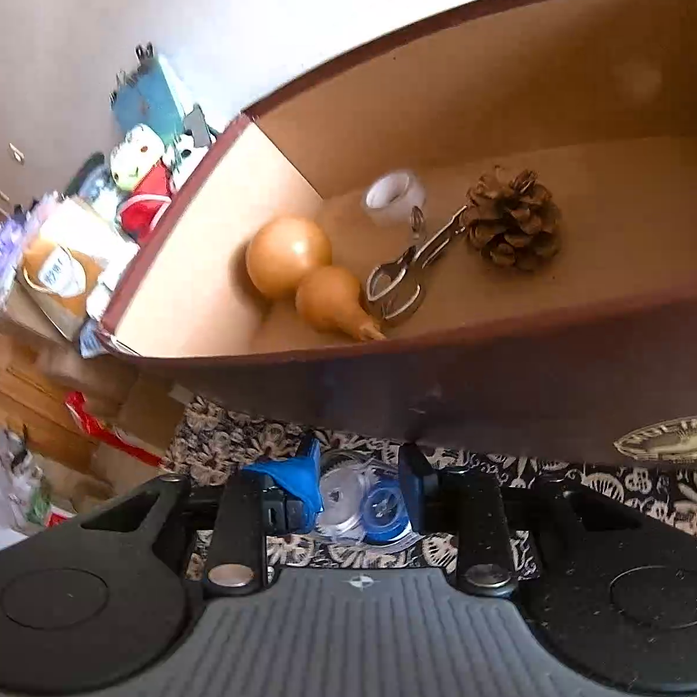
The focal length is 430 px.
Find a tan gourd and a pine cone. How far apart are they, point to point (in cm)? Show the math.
Tan gourd: pixel (327, 294), depth ≈ 22.5 cm
Pine cone: pixel (513, 220), depth ≈ 18.4 cm
Gap in the image plane ≈ 9.2 cm
Depth gap = 22.5 - 18.4 = 4.1 cm
Total distance = √(gap in the image plane² + depth gap²) = √(9.2² + 4.1²) = 10.1 cm
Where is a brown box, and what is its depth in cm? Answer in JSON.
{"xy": [672, 339], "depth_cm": 5.3}
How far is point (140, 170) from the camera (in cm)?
67.8
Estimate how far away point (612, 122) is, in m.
0.196
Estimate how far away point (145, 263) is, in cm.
23.2
